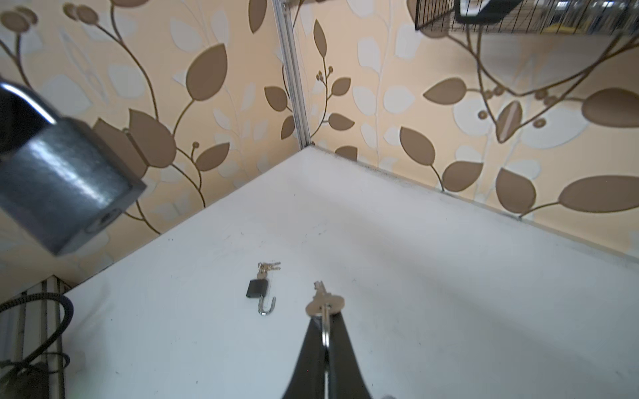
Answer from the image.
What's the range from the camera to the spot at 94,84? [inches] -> 17.2 in.
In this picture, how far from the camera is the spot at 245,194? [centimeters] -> 64.3 cm.
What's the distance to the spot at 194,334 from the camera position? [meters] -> 0.361 m.
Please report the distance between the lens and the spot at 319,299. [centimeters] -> 9.3 cm.
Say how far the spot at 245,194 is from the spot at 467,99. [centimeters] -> 58.1 cm.
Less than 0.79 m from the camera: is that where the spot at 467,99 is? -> Yes.
